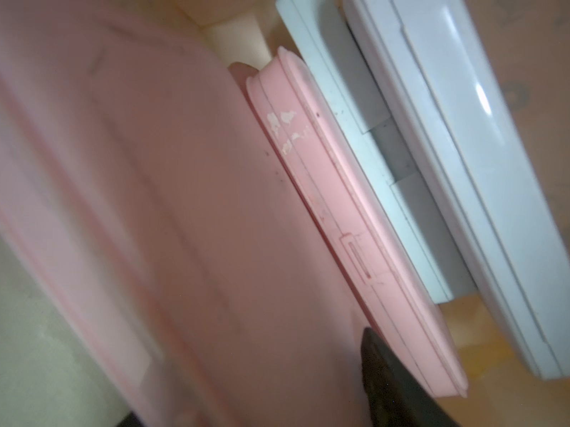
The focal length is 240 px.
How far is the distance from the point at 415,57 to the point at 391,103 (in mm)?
15

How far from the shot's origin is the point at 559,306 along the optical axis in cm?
9.0

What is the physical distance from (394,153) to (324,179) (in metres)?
0.03

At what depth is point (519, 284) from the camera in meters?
0.09

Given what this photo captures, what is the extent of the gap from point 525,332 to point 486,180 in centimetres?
6.4

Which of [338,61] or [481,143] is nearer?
[481,143]

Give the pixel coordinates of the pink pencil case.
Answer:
(332, 222)

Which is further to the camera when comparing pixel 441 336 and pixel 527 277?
pixel 441 336

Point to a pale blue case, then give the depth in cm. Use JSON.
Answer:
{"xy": [443, 166], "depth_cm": 7.9}

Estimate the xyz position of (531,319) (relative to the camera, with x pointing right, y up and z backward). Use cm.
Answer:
(9.4, -3.8, -9.3)

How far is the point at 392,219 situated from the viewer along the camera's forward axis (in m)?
0.12

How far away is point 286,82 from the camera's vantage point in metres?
0.10

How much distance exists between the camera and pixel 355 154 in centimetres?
11.5

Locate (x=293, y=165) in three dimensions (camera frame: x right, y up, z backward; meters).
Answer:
(0.004, 0.022, -0.116)

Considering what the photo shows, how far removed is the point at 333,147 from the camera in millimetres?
105

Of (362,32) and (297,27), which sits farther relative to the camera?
(297,27)

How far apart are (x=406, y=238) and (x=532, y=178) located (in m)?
0.06

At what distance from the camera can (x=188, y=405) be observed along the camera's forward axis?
0.05m

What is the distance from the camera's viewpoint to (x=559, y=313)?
0.09 metres
